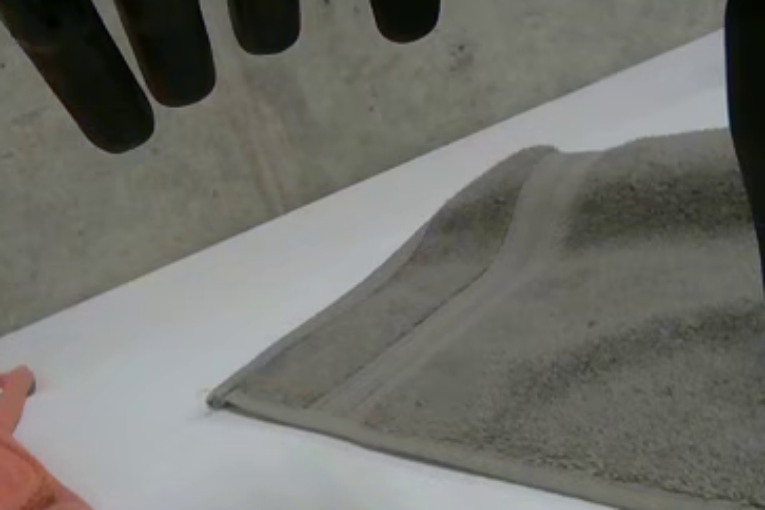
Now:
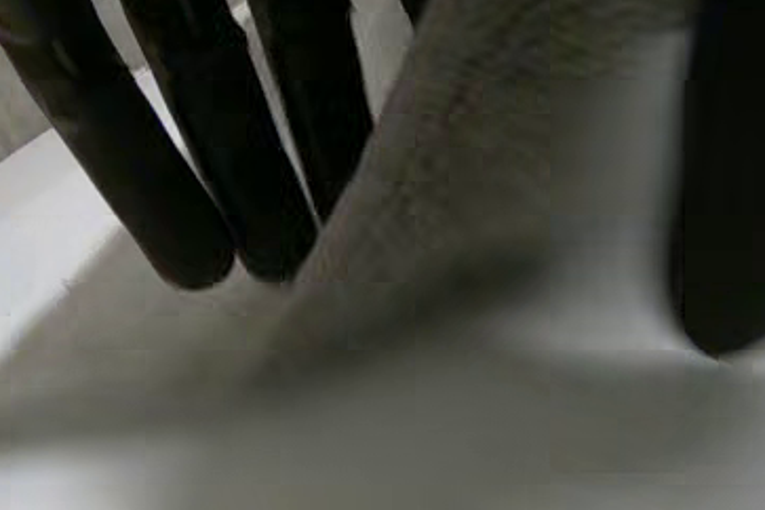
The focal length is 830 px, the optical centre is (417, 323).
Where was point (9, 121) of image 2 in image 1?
[278, 193]
